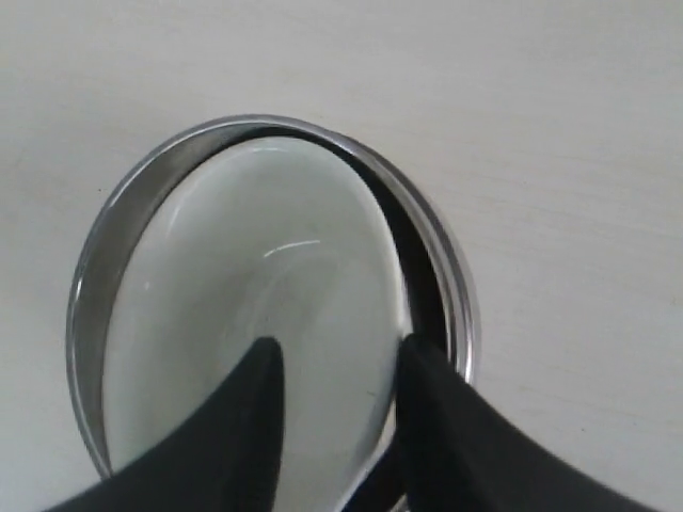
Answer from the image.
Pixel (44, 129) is 0.0 cm above the table.
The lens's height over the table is 21.9 cm.
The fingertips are 10.6 cm off the table.
